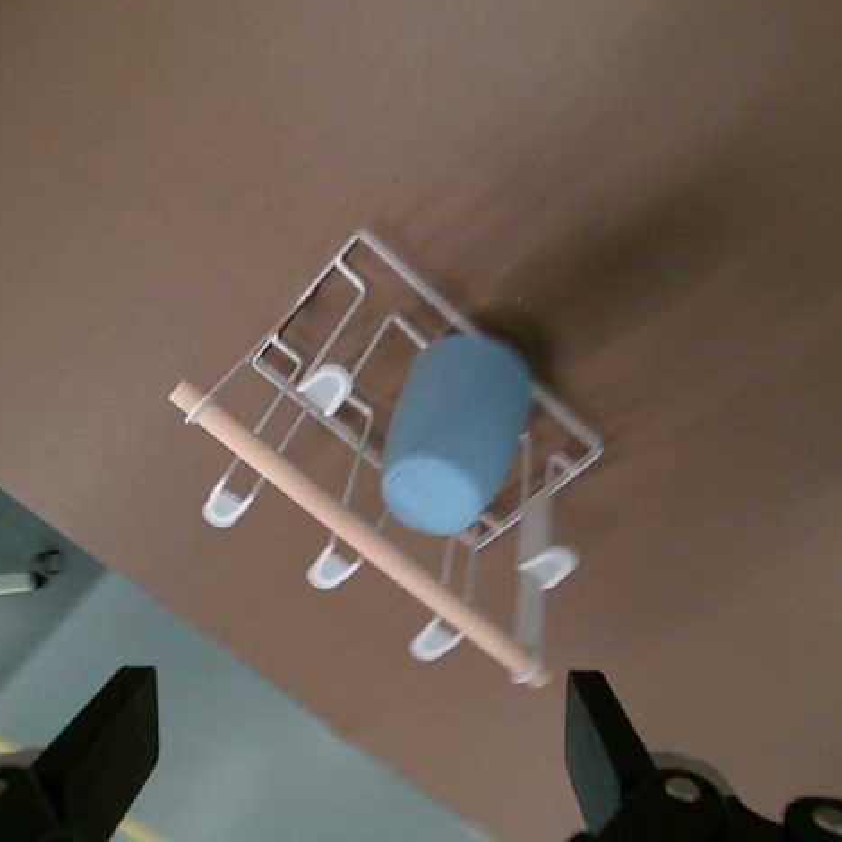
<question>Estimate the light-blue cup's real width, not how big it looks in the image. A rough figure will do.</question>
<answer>around 70 millimetres</answer>
